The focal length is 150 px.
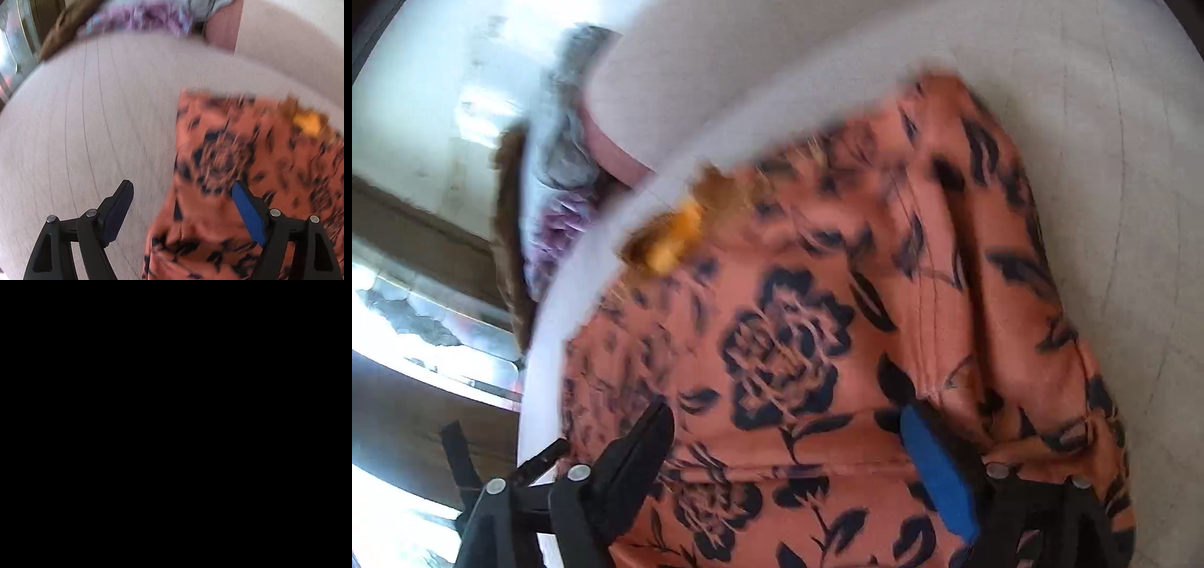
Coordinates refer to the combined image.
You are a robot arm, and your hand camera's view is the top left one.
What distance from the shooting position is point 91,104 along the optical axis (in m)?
0.236

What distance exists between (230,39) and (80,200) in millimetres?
555

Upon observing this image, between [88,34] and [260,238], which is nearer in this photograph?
[260,238]

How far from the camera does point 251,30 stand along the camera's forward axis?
349mm

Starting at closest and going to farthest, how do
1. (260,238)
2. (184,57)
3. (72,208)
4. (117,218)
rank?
1. (260,238)
2. (117,218)
3. (72,208)
4. (184,57)

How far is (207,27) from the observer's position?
40.8cm

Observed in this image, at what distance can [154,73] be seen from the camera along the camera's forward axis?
0.952ft

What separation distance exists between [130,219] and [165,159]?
86 millimetres

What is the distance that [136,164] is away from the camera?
0.606 feet

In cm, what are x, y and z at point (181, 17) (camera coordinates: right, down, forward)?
(2.2, -37.7, 36.0)

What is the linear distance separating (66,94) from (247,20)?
54.4cm

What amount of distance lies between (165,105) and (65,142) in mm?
170

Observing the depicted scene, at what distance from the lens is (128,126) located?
21.4 centimetres

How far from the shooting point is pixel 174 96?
0.253 meters

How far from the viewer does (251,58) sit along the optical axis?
410 mm

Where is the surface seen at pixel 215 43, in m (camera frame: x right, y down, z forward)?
(0.140, -0.326, 0.426)

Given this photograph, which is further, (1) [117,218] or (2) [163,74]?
(2) [163,74]
